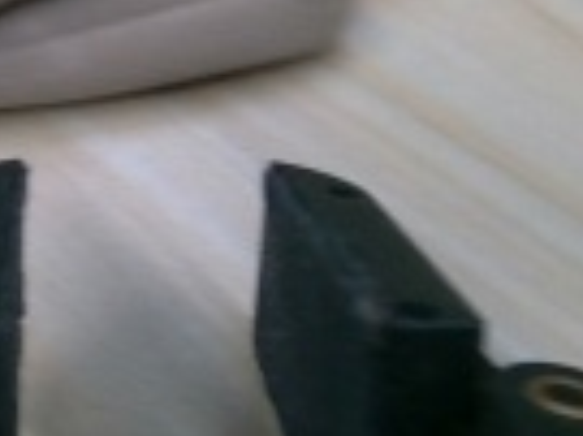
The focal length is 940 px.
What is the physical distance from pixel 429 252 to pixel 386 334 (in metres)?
0.057

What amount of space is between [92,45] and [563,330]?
0.071 metres

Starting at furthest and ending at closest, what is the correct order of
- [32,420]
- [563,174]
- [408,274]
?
1. [563,174]
2. [32,420]
3. [408,274]

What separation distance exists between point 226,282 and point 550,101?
0.054 meters

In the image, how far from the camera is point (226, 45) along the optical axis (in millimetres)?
135

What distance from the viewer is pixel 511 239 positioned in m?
0.133

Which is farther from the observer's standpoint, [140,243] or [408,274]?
[140,243]

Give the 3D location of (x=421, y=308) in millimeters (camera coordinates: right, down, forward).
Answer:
(9, 7, 76)

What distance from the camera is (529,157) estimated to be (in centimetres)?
13.9

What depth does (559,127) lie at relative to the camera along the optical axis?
142 mm

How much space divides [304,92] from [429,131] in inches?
0.70

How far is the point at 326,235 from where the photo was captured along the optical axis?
8.6 centimetres

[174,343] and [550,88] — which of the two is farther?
[550,88]

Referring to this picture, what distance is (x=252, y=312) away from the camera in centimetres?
11.9

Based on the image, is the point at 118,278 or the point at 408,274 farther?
the point at 118,278

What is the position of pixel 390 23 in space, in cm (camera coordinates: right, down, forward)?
(1.4, -2.9, 14.5)

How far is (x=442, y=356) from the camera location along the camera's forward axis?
0.246 feet

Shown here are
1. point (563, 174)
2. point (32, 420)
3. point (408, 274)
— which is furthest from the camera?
point (563, 174)

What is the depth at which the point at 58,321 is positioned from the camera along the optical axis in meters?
0.118

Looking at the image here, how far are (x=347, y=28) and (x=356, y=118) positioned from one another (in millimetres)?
16

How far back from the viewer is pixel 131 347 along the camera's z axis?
4.65 inches

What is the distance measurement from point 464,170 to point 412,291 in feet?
0.200

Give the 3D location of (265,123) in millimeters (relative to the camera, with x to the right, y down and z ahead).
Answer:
(-4, -13, 135)
